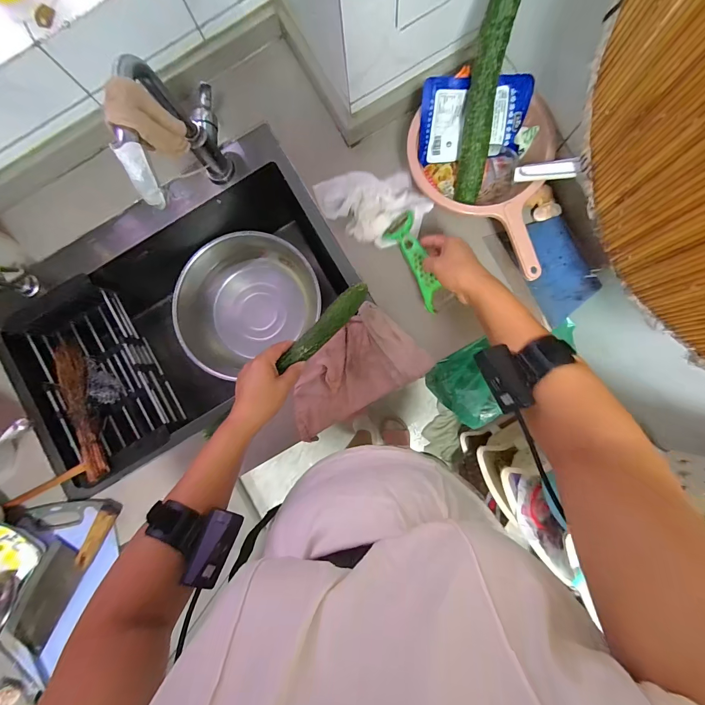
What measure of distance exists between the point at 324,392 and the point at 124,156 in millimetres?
405

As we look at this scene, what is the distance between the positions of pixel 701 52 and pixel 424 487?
0.45 metres

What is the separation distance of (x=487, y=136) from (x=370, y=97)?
0.20m

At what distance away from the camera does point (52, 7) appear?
47.0 cm

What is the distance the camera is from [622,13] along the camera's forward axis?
1.024 ft

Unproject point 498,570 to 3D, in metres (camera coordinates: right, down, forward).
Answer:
(0.103, 0.154, 0.231)

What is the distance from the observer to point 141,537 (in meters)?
0.33

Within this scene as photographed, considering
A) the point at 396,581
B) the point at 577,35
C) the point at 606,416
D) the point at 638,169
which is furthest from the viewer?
the point at 577,35

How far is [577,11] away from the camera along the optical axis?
423mm

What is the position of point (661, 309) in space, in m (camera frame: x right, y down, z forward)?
(0.379, -0.053, 0.401)

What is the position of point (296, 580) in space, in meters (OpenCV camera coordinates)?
(-0.043, 0.172, 0.246)

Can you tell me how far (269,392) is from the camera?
431 mm

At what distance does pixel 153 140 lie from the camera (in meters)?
0.39

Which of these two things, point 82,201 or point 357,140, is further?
point 82,201

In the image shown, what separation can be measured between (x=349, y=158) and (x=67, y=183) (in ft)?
1.99

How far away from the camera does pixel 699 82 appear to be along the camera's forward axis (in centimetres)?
27.9

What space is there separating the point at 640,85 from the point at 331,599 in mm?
537

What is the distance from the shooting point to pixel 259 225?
708 mm

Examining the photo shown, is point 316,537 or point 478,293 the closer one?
point 316,537

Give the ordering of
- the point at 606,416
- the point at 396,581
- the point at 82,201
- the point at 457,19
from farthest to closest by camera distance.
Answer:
1. the point at 82,201
2. the point at 457,19
3. the point at 606,416
4. the point at 396,581

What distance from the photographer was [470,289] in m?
0.41

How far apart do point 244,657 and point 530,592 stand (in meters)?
0.19

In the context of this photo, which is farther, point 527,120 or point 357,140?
point 357,140
